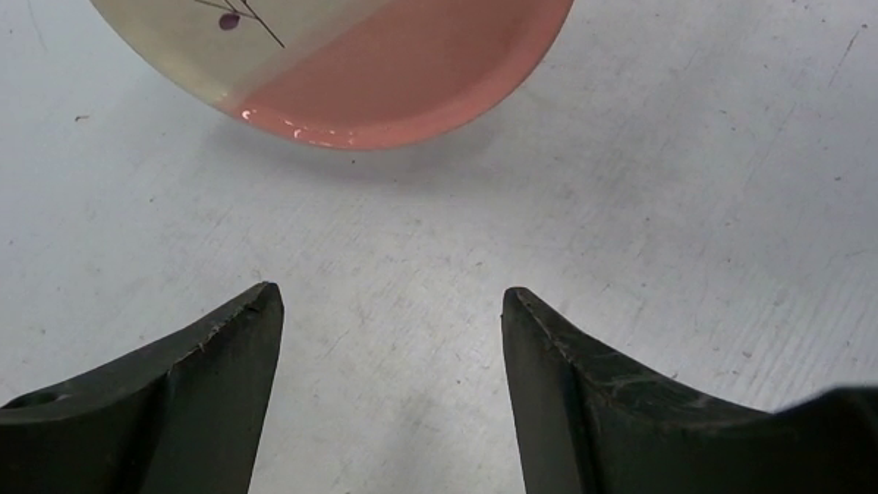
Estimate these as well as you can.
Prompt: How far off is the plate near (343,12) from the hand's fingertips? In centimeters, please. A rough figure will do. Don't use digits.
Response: fifteen centimetres

